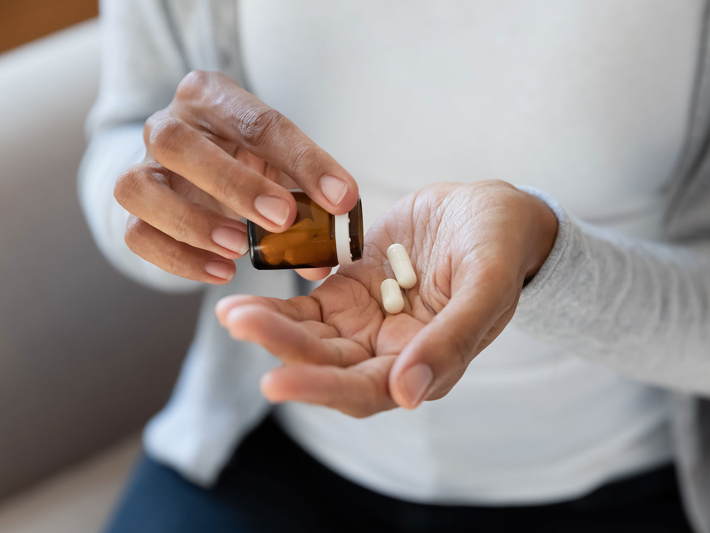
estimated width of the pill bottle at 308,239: 33 millimetres
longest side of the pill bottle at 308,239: 48 millimetres
